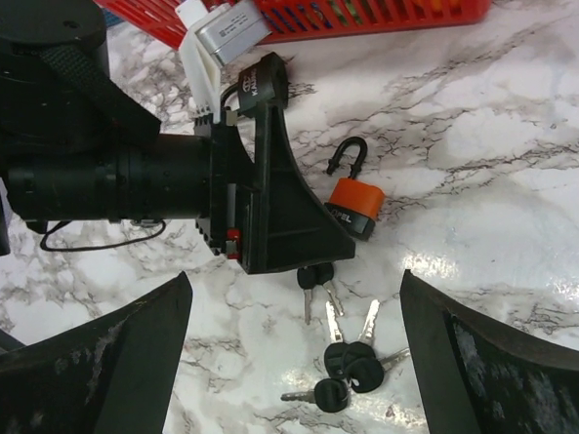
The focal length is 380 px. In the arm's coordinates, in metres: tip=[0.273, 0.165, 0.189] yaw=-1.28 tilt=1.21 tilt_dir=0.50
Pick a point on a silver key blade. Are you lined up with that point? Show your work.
Silver key blade: pixel (334, 331)
Spot straight below the gripper: (410, 316)
Gap right in the image: about -0.065 m
Gap up in the image: about -0.009 m
Image right, in the arm's axes = (cos(yaw), sin(yaw)) = (cos(-1.28), sin(-1.28)) = (0.287, -0.958)
Image up, in the arm's axes = (-sin(yaw), cos(yaw)) = (0.958, 0.287)
Move = gap right * image right + gap up * image up = -0.065 * (0.287, -0.958) + (-0.009) * (0.958, 0.287) = (-0.027, 0.060) m
Goal = tip + move = (0.273, 0.165) + (-0.027, 0.060) = (0.246, 0.225) m
Distance to move = sqrt((-0.027)^2 + 0.060^2) = 0.066 m
Lined up (within 0.02 m)? 0.066 >= 0.02, so no
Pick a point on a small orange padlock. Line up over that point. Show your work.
Small orange padlock: pixel (353, 204)
Spot straight below the gripper: (410, 316)
Gap right in the image: about -0.033 m
Gap up in the image: about 0.090 m
Image right, in the arm's axes = (cos(yaw), sin(yaw)) = (cos(-1.28), sin(-1.28)) = (0.287, -0.958)
Image up, in the arm's axes = (-sin(yaw), cos(yaw)) = (0.958, 0.287)
Move = gap right * image right + gap up * image up = -0.033 * (0.287, -0.958) + 0.090 * (0.958, 0.287) = (0.077, 0.057) m
Goal = tip + move = (0.273, 0.165) + (0.077, 0.057) = (0.350, 0.222) m
Distance to move = sqrt(0.077^2 + 0.057^2) = 0.096 m
Lined up before the move (within 0.02 m)? 0.096 >= 0.02, so no
